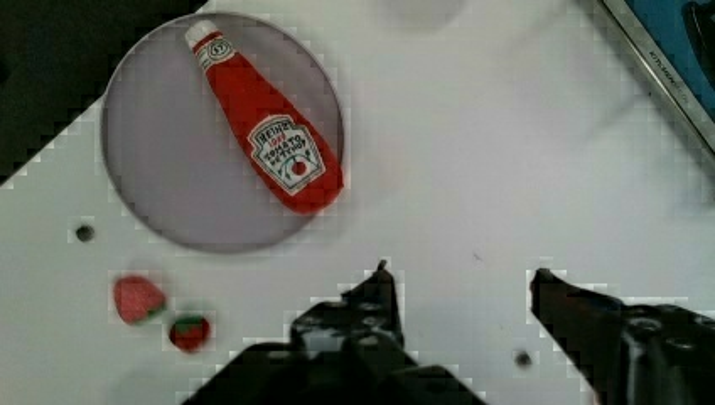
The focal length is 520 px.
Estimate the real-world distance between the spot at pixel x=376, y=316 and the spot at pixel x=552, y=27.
About 0.497 m

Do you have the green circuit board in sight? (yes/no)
No

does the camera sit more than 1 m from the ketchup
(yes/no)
No

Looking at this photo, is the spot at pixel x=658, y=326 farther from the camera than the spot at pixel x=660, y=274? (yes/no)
No

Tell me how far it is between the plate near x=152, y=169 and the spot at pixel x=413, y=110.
About 0.277 m

